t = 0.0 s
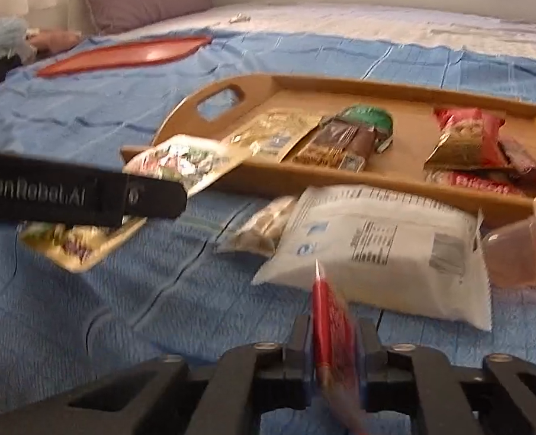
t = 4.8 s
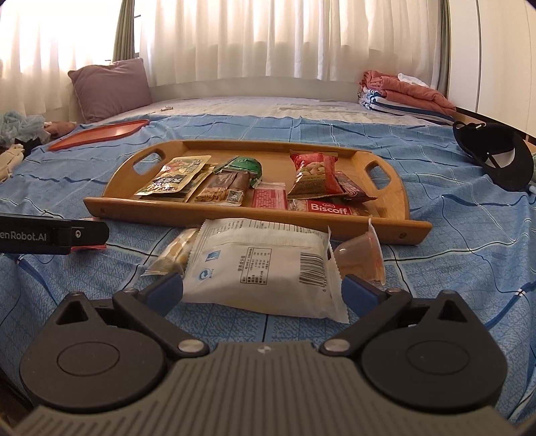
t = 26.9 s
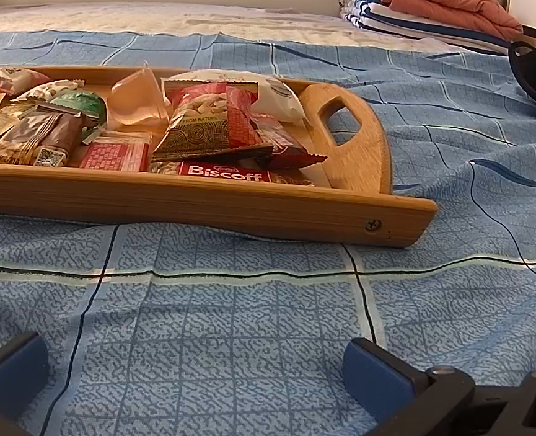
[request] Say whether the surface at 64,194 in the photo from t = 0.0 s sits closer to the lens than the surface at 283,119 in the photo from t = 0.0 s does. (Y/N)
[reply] Y
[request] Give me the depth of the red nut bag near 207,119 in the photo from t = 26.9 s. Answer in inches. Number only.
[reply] 9.7
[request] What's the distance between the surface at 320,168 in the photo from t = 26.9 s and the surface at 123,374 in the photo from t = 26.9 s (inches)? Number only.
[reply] 7.0
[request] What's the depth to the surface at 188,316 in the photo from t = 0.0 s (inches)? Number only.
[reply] 8.2
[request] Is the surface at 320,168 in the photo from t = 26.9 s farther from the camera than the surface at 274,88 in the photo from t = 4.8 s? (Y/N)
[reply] N
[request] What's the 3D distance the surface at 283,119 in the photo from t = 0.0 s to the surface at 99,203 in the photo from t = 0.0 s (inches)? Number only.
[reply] 11.6
